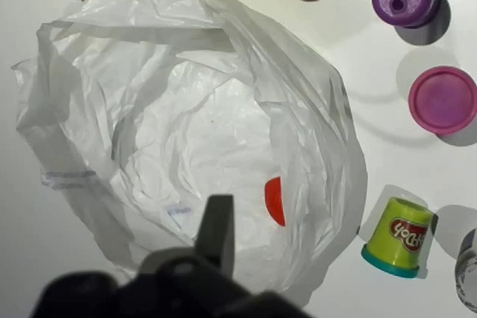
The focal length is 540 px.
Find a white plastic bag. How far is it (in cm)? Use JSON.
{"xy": [185, 104], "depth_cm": 55.1}
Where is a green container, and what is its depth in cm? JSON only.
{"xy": [393, 248], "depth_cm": 43.8}
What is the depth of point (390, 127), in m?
0.48
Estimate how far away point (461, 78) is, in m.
0.41
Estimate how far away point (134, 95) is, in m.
0.54
